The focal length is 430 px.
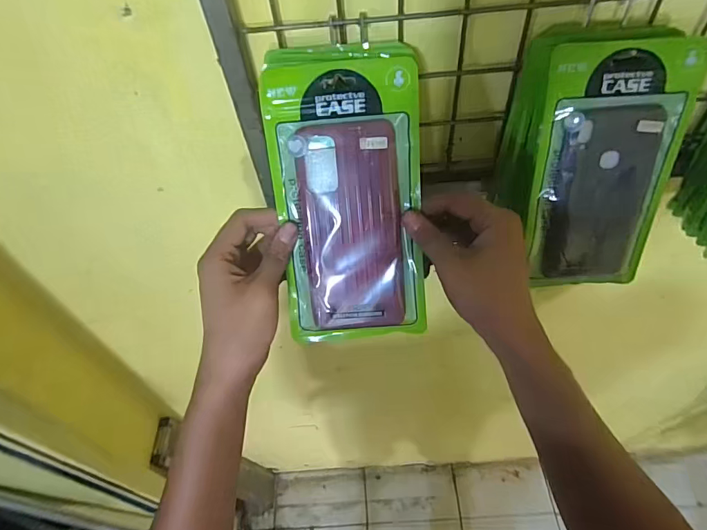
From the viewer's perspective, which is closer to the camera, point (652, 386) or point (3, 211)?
point (3, 211)

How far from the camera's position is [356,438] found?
1283 millimetres

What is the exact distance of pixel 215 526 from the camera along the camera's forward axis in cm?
32.5

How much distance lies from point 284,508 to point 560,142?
1412mm

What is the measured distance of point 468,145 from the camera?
45.0 cm

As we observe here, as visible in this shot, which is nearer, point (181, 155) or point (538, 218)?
point (538, 218)

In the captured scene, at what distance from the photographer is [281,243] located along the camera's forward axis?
1.099 feet

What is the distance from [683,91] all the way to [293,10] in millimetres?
307

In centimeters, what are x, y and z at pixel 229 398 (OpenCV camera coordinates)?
(-8.9, 9.6, 31.0)

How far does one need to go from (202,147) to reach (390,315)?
10.44 inches

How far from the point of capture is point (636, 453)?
1.309 meters

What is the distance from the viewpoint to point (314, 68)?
0.310 metres

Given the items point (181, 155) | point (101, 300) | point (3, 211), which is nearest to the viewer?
point (181, 155)

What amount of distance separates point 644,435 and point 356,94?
4.717 feet

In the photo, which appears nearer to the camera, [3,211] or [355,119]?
[355,119]

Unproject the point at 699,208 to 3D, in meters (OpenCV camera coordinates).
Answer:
(0.342, -0.056, 0.426)

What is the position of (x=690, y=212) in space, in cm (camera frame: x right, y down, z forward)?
(34.3, -5.3, 43.9)

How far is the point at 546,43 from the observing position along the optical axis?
13.15 inches

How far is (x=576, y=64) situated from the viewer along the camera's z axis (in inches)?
12.59

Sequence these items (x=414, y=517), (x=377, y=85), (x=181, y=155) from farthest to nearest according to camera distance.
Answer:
1. (x=414, y=517)
2. (x=181, y=155)
3. (x=377, y=85)

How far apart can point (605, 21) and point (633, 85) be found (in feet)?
0.233

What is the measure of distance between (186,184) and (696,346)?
51.35 inches

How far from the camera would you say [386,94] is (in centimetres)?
31.0
